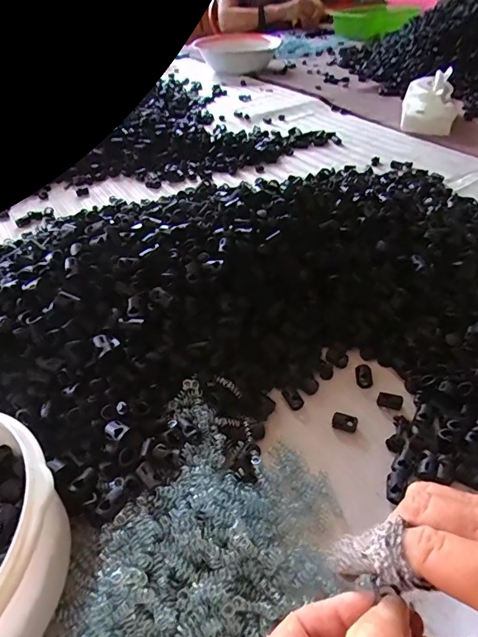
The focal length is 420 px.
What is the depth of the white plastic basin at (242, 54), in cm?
117.7
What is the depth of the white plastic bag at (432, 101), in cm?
77.5
